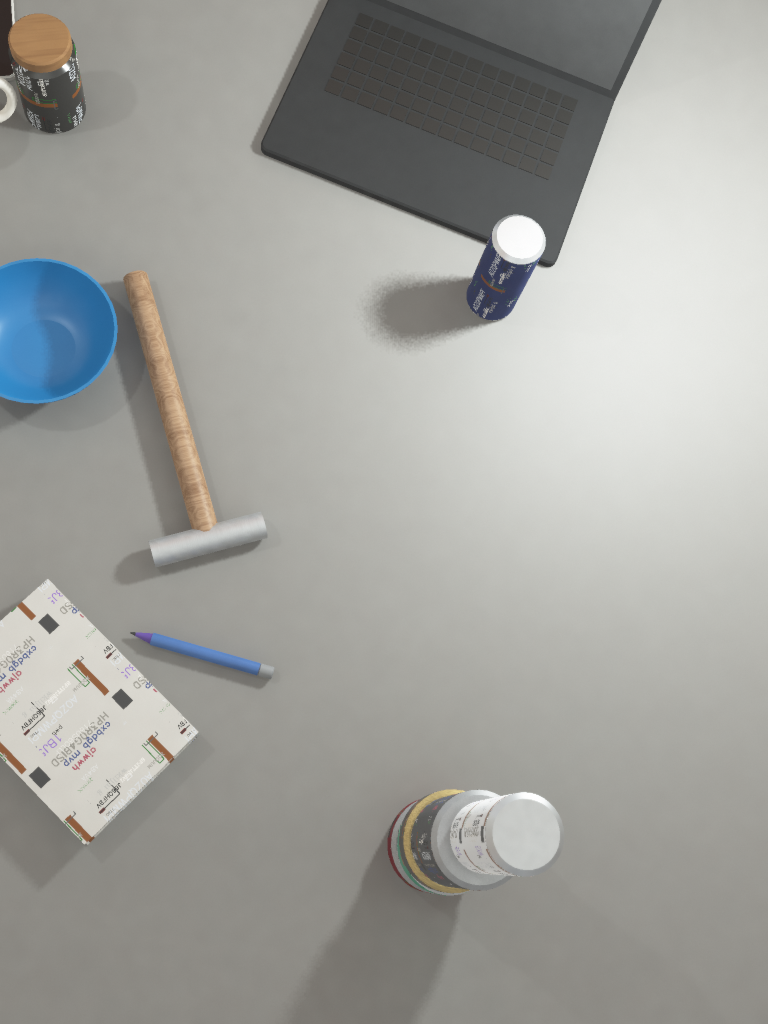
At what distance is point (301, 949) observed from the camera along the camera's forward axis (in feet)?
3.491

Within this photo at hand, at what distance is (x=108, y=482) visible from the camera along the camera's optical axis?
1.159 meters

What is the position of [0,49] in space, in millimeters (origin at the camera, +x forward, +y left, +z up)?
(1265, 408, 492)

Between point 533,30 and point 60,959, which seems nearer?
point 60,959

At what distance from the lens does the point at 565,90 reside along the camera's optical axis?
1.339 metres

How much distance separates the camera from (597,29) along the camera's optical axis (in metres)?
1.289

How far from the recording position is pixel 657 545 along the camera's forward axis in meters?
1.215

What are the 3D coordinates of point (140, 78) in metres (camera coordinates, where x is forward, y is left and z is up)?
(1.287, 0.263, 0.469)

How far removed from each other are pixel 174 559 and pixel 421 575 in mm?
241

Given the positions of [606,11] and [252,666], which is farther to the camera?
[606,11]

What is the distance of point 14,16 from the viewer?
1.285 meters

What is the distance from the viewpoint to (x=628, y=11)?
126.5 centimetres

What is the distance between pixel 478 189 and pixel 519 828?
758mm

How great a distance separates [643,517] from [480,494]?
171 millimetres

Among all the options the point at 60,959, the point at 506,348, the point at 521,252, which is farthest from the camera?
the point at 506,348

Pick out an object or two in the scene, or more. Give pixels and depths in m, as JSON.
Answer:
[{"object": "can", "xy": [505, 266], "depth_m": 1.146}, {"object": "jar", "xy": [47, 73], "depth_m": 1.160}]

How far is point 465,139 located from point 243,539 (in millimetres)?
515

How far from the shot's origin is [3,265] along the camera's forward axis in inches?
45.47
